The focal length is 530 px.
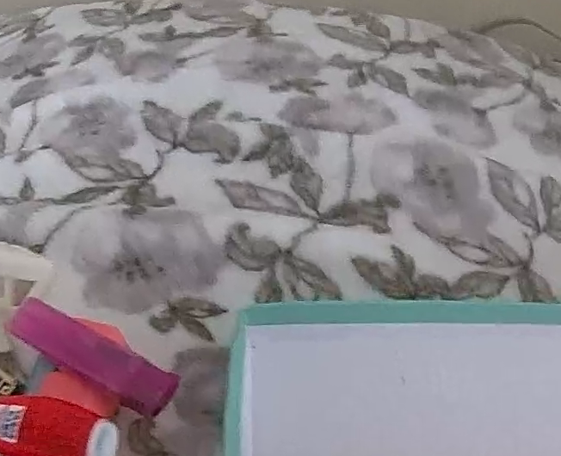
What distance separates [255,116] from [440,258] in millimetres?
147

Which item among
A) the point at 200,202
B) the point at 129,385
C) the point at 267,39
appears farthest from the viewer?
the point at 267,39

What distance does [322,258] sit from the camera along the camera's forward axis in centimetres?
25.4

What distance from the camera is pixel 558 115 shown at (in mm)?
353

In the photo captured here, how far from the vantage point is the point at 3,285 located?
0.785 ft

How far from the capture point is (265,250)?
25.4 centimetres

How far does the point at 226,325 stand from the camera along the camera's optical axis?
0.776 ft

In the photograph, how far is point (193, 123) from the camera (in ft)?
1.043

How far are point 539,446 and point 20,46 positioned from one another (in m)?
0.482

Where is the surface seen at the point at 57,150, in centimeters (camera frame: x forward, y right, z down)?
(31.3, -14.0, -5.5)

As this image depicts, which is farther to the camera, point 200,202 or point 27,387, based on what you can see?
point 200,202

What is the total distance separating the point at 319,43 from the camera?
393 mm

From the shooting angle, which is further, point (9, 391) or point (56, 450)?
point (9, 391)

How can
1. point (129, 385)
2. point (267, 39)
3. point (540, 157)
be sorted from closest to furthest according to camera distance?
point (129, 385), point (540, 157), point (267, 39)

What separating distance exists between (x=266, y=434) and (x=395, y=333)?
0.071m

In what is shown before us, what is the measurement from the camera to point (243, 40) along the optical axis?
15.48 inches

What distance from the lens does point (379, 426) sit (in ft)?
0.664

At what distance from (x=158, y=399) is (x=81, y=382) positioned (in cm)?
3.9

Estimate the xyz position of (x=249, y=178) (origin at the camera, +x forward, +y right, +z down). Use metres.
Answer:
(0.297, -0.017, -0.028)

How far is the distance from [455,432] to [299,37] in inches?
12.32

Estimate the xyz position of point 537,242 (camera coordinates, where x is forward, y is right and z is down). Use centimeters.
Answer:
(27.3, 14.3, 0.2)

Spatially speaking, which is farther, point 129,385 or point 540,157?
point 540,157

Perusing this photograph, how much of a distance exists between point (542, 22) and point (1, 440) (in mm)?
509
